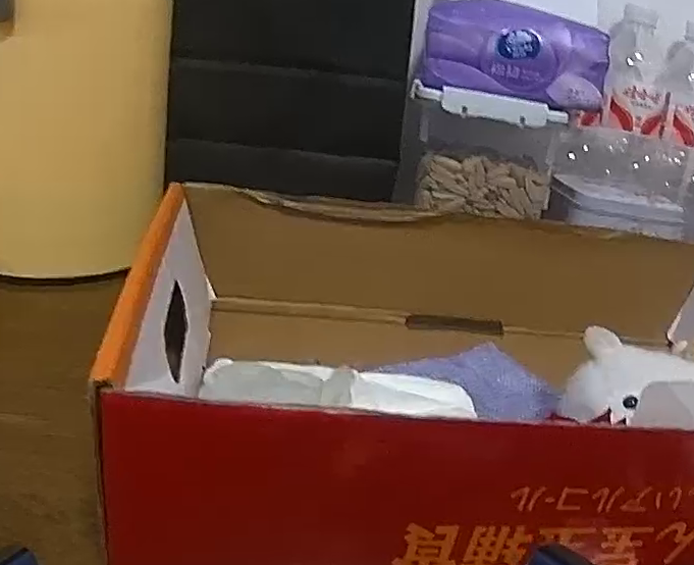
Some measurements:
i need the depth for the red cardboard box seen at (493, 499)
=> Its depth is about 211mm.
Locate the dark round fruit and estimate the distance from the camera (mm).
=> There isn't a dark round fruit in this view.
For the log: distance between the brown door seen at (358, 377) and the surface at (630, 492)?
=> This image doesn't seem to have a brown door in it.
